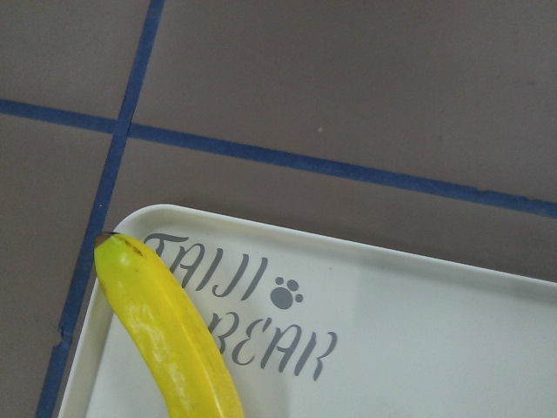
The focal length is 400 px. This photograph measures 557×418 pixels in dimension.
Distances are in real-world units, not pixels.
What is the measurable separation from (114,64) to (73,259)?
133 millimetres

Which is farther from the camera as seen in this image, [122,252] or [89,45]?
[89,45]

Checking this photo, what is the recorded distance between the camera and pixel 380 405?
239mm

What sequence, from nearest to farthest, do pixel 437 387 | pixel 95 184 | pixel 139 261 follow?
pixel 139 261 → pixel 437 387 → pixel 95 184

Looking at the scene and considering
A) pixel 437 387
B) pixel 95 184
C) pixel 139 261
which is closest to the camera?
pixel 139 261

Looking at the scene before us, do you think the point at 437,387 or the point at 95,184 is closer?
the point at 437,387

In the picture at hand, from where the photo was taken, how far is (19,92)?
0.274 metres

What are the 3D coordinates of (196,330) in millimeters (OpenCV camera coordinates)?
(-45, 64, 219)

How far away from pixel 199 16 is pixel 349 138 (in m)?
0.135

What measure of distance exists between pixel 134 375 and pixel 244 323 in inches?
2.85

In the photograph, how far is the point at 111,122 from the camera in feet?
0.884

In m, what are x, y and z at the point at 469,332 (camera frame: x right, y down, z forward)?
(0.115, 0.073, 0.245)

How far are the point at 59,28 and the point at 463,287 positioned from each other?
320mm

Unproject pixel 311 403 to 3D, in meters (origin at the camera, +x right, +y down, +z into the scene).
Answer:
(0.019, 0.114, 0.240)

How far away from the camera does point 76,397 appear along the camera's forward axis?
23.5 centimetres

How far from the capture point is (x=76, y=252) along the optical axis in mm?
256

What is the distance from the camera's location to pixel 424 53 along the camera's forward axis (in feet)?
0.900

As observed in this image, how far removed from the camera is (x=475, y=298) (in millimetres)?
248

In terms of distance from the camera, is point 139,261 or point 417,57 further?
point 417,57

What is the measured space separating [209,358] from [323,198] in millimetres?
118

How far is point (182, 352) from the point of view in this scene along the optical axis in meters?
0.208

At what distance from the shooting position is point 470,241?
0.836ft

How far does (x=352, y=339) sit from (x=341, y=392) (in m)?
0.031
